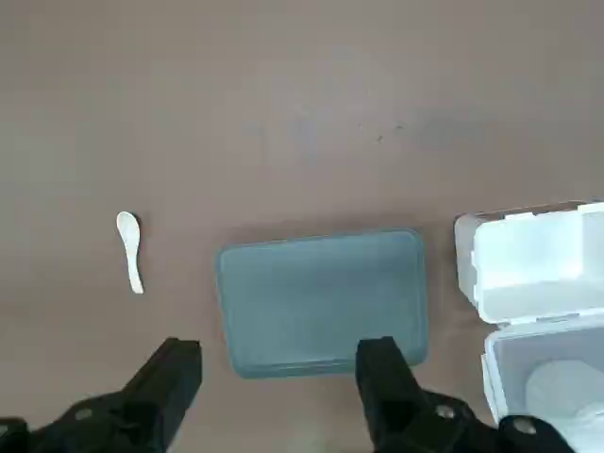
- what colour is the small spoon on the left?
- white
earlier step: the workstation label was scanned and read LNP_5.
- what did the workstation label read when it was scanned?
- the workstation label read LNP_5.
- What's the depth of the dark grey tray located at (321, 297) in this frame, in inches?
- 24.6 in
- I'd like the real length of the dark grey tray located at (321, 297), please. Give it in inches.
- 14.0 in
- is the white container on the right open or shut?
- it's open.
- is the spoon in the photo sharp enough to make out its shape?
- yes, its outline is clear enough to see the bowl and handle.
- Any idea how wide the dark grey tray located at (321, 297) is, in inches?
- 9.8 in
